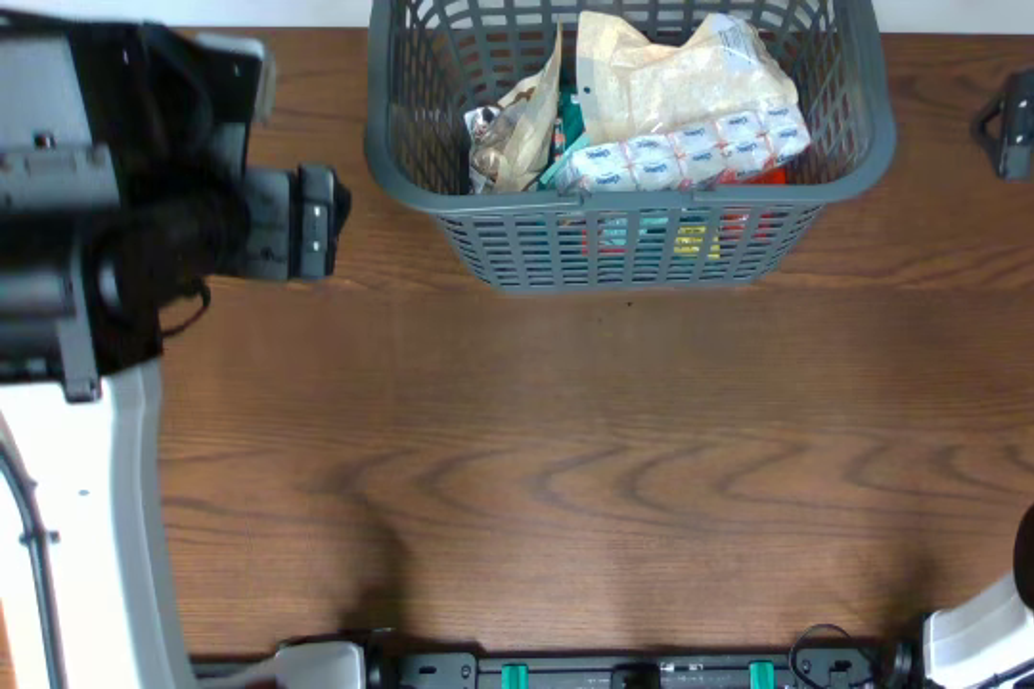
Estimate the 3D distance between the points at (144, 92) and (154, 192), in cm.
4.8
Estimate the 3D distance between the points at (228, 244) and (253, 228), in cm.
3.2
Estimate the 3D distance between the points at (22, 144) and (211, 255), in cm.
10.3
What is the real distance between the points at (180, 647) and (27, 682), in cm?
5.9
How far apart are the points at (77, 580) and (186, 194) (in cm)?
19.2
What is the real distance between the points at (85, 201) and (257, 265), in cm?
13.6
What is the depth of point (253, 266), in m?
0.504
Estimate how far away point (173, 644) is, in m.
0.386
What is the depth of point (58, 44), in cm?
35.1
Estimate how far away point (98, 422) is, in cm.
33.3
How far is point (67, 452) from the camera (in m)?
0.332
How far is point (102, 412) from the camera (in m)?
0.334
